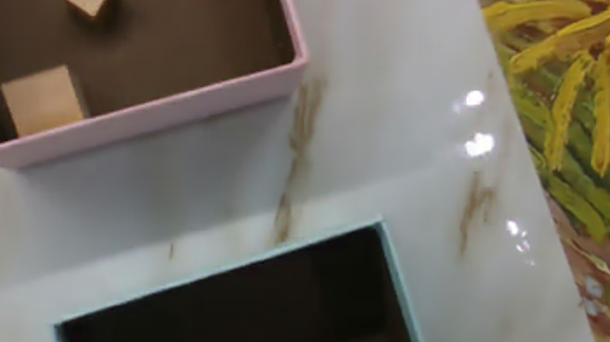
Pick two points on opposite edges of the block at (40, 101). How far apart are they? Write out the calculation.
Physical span: about 3.2 cm
Opposite edges: (8, 112), (77, 91)
Span in pixels = sqrt((77 - 8)^2 + (112 - 91)^2) = 72 px
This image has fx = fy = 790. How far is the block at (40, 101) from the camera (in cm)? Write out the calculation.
Distance from the camera = focal length * physical span / span in pixels = 790 * 3.2 / 72 = 35.1 cm
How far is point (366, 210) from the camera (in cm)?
39.2
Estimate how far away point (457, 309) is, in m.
0.394
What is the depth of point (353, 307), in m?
0.390
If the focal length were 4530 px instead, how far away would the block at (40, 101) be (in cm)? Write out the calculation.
Distance from the camera = focal length * physical span / span in pixels = 4530 * 3.2 / 72 = 201.3 cm
